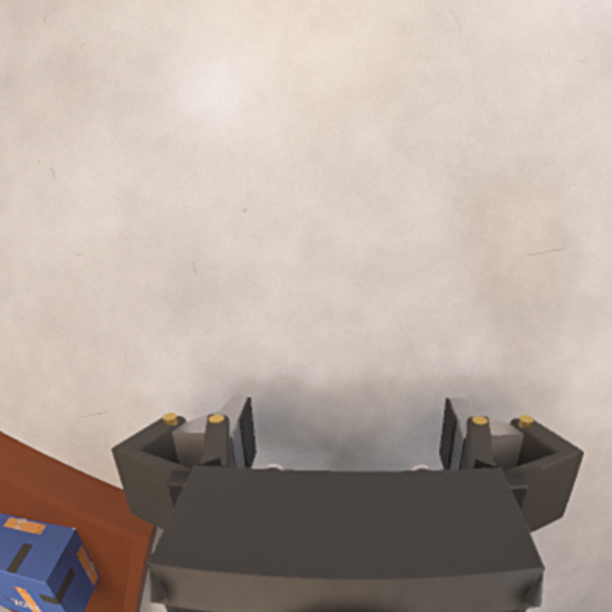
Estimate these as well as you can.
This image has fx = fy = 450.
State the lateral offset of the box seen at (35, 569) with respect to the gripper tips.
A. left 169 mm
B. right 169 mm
A. left 169 mm
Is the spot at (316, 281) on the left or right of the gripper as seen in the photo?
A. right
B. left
B. left
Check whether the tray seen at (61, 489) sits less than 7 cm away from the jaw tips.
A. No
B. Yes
A. No
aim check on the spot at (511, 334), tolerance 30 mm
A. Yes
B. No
B. No
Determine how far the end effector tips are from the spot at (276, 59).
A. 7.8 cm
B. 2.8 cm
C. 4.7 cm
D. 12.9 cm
D. 12.9 cm
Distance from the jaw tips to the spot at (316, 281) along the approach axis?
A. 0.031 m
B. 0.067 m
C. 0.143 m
A. 0.031 m
